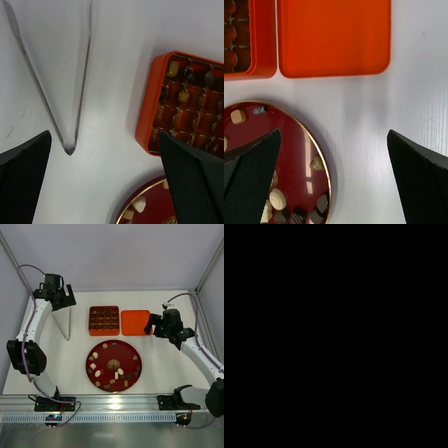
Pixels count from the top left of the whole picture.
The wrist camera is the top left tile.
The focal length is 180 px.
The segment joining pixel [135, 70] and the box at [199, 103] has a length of 144 mm.
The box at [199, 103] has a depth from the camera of 362 mm.
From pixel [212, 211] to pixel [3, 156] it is 102 mm.
